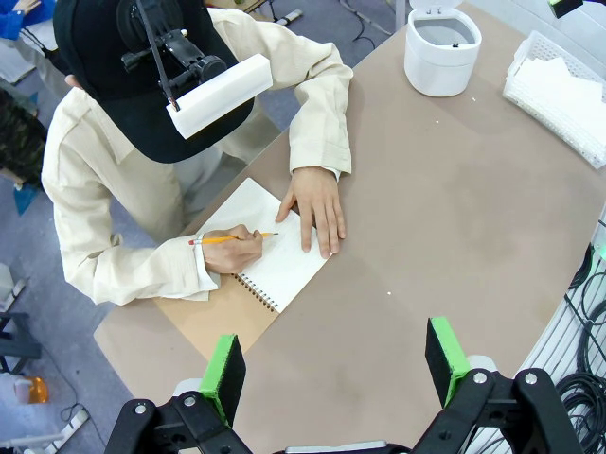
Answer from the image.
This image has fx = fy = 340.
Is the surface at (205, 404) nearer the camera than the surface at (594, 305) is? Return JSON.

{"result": true}

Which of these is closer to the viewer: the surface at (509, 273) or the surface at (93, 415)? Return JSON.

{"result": "surface at (509, 273)"}

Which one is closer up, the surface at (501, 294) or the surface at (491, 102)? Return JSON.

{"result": "surface at (501, 294)"}

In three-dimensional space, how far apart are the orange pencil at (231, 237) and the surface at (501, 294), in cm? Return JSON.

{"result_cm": 44.1}

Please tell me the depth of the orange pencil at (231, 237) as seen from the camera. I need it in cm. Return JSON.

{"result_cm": 50.8}

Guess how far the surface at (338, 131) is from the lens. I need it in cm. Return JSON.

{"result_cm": 56.4}

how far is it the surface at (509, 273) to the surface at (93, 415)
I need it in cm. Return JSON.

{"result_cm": 182.1}

